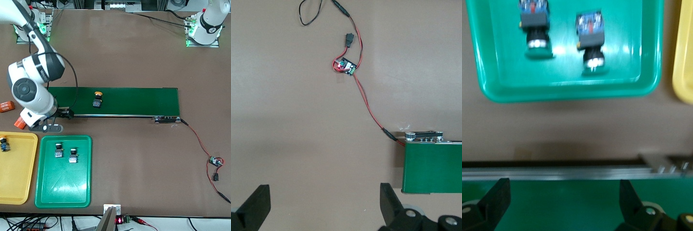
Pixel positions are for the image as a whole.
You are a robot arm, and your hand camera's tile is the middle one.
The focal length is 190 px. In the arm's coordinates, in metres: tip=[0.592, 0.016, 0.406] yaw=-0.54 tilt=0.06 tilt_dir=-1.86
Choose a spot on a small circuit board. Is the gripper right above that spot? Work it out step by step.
Small circuit board: pixel (346, 66)
Going straight down, the gripper lands at: (332, 118)
Error right in the image ≈ 0.045 m
Error up in the image ≈ 0.155 m
Image right, in the arm's axes = (cos(yaw), sin(yaw)) = (cos(-0.54), sin(-0.54)) = (0.858, -0.514)
Image up, in the arm's axes = (-sin(yaw), cos(yaw)) = (0.514, 0.858)
Move = error right × image right + error up × image up = 0.045 × (0.858, -0.514) + 0.155 × (0.514, 0.858) = (0.118, 0.110) m
New position = tip + move = (0.592, 0.016) + (0.118, 0.110) = (0.710, 0.126) m
Length of the move = √(0.118² + 0.110²) = 0.161 m
Lined up (within 0.02 m)? 0.161 ≥ 0.02, so no
